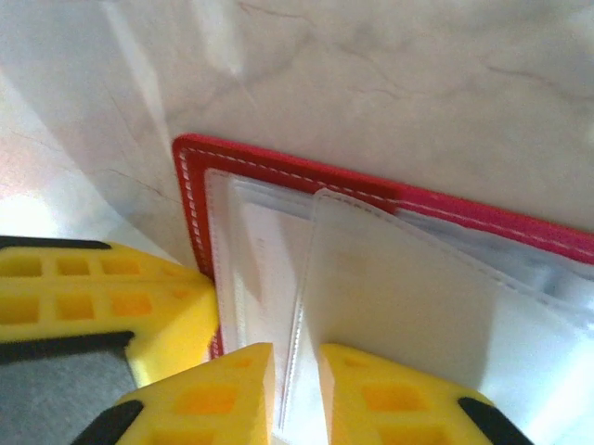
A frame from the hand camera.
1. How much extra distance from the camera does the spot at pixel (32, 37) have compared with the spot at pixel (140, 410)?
5.1 cm.
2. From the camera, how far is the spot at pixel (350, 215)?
7.7 cm.
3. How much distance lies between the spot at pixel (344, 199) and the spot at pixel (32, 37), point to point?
11.2 cm.
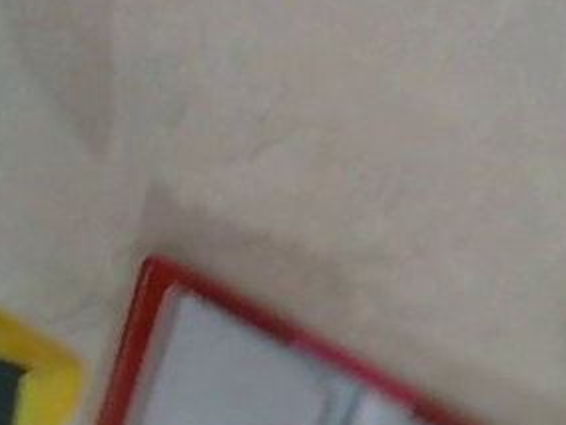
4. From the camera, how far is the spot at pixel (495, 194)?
20.4 cm.
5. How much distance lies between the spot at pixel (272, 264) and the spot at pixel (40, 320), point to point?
10.7 cm.
